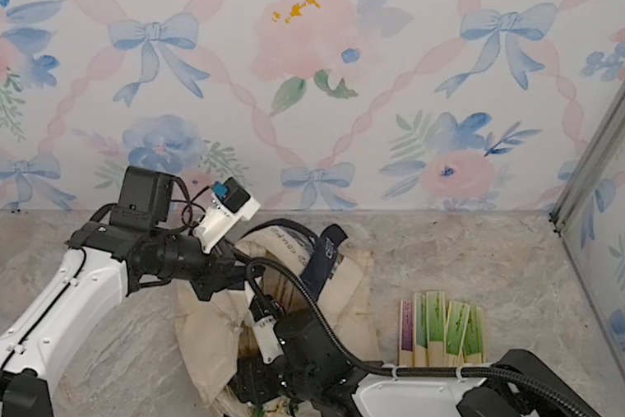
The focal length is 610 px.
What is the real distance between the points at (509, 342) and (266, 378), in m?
0.47
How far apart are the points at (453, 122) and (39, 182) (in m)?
0.80
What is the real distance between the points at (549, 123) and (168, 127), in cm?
68.9
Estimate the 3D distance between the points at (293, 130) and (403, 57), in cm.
22.4
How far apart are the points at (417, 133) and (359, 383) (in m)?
0.60
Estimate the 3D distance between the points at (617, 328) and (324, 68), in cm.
70.3
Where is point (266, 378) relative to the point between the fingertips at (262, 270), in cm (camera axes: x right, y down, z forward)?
0.7, 15.3, 2.7
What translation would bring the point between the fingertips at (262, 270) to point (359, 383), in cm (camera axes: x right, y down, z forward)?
10.9, 13.5, -11.6
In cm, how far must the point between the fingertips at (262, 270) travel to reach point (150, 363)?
30.0
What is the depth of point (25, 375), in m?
0.50
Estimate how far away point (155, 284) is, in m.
0.79
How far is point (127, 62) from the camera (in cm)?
102.6
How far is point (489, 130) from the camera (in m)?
1.13
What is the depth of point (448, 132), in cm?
112.9
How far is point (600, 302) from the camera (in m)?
1.16
